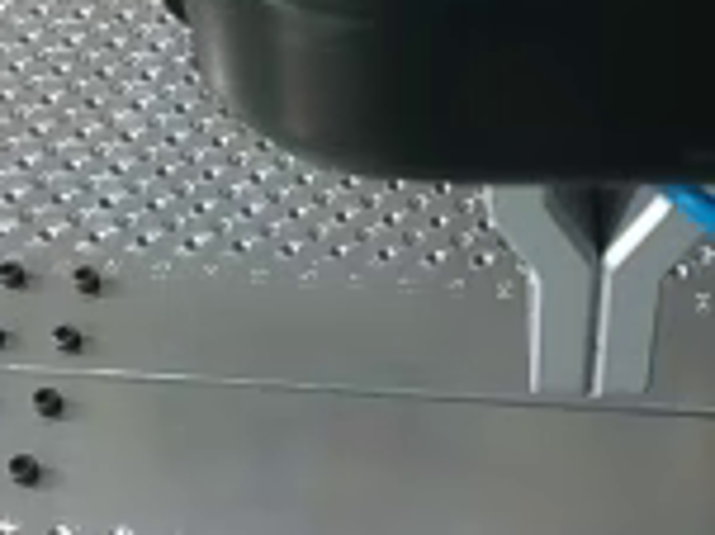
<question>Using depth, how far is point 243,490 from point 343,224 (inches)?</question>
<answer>5.3 in</answer>
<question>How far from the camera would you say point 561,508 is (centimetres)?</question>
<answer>50.7 cm</answer>
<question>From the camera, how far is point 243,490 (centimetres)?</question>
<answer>51.9 cm</answer>
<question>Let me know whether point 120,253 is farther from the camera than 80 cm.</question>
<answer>no</answer>
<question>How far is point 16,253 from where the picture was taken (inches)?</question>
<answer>23.7 in</answer>
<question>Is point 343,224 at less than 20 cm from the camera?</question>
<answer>no</answer>
